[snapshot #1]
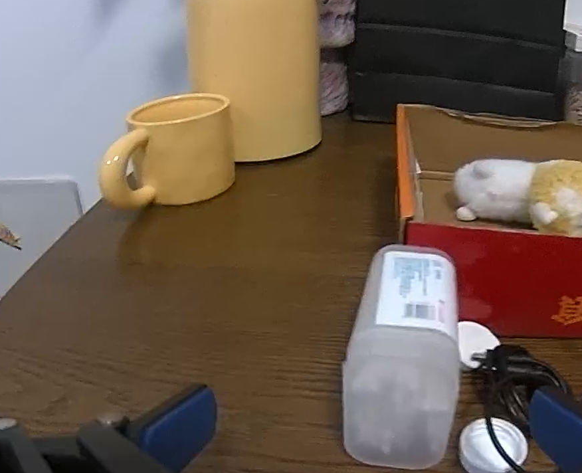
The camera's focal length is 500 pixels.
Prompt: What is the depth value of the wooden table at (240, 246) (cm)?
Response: 36.0

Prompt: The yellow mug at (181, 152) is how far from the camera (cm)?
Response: 40.3

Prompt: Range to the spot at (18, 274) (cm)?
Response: 107.5

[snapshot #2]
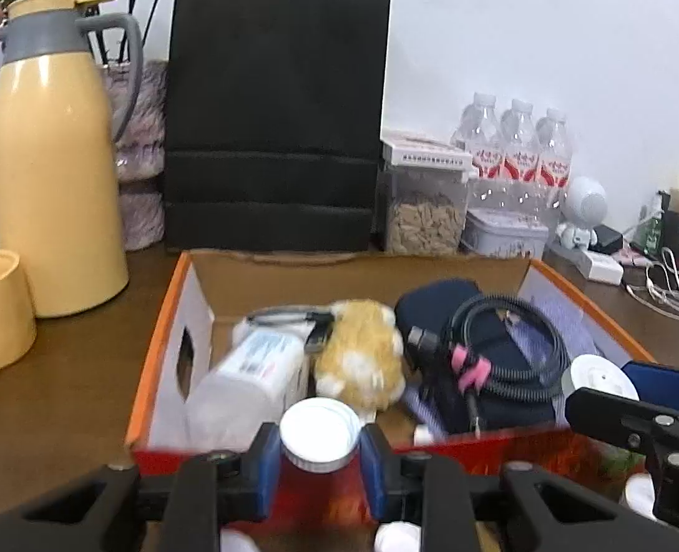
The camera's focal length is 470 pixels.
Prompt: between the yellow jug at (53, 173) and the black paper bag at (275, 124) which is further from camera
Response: black paper bag

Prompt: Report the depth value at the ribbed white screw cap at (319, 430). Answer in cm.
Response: 15.3

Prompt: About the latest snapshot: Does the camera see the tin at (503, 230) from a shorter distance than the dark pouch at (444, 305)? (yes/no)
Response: no

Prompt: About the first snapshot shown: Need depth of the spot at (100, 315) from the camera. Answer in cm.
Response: 30.0

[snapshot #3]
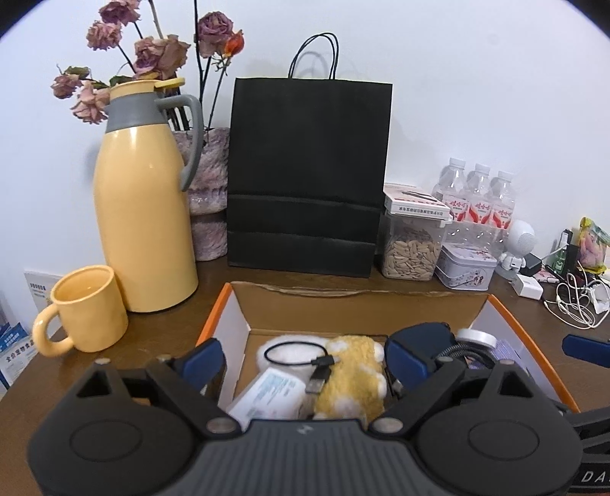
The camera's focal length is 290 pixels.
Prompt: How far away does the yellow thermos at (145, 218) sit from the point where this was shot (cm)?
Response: 30.4

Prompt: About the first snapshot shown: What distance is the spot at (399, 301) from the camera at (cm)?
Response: 19.0

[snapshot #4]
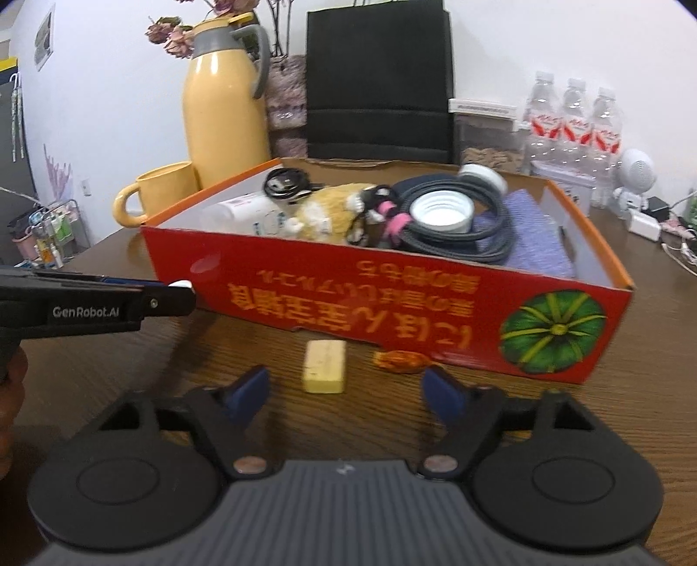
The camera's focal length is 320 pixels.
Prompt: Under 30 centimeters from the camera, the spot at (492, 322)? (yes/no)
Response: yes

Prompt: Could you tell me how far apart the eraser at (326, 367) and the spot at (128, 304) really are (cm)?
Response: 10.6

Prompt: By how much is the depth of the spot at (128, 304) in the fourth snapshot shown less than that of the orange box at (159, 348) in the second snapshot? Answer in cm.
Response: 11.9

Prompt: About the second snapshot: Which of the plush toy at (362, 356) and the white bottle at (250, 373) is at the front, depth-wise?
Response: white bottle

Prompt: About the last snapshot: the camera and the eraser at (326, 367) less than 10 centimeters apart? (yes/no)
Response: no

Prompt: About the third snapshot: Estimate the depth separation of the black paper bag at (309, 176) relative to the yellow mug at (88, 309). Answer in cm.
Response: 17.6

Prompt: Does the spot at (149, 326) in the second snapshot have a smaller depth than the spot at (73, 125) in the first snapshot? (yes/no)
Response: yes

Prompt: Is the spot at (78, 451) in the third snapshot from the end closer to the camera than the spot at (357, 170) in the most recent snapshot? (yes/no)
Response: yes

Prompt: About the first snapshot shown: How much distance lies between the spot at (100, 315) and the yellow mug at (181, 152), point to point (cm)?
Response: 15.9

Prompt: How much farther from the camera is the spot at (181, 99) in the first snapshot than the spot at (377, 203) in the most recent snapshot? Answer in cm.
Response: 24.6

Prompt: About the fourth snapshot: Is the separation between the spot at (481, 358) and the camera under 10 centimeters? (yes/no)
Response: no

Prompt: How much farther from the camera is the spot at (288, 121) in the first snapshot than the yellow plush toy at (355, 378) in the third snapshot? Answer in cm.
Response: 28.8

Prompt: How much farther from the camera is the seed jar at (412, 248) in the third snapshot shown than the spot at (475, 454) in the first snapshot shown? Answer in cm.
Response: 27.2

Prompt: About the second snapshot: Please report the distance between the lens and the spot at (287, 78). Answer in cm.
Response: 49.6

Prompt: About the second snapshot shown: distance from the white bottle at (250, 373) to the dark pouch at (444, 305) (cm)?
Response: 15.4

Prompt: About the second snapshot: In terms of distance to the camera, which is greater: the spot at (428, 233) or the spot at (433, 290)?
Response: spot at (428, 233)

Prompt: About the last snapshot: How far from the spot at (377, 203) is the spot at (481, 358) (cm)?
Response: 12.3

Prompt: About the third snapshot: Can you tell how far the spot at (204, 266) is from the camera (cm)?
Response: 48.6

